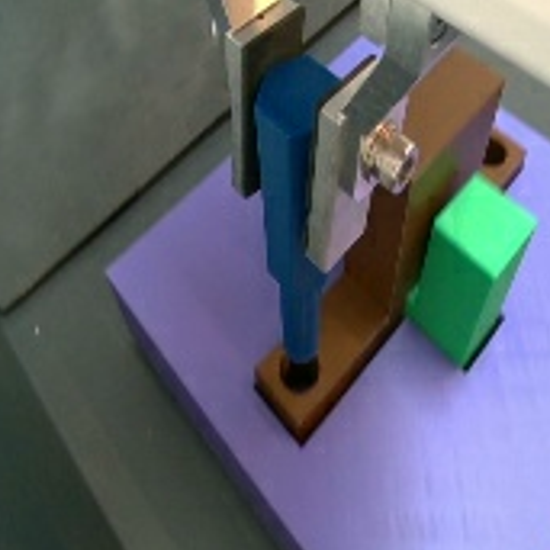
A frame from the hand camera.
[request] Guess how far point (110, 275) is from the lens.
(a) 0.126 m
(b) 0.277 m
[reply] (b)
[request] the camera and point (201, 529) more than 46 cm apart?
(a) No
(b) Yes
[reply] (a)
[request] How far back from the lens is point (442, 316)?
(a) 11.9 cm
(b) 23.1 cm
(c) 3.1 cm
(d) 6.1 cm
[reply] (b)
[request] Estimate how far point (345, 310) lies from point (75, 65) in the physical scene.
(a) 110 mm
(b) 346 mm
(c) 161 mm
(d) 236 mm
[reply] (d)
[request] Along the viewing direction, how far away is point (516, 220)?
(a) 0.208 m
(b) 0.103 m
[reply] (a)
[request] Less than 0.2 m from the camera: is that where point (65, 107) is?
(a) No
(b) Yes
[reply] (a)
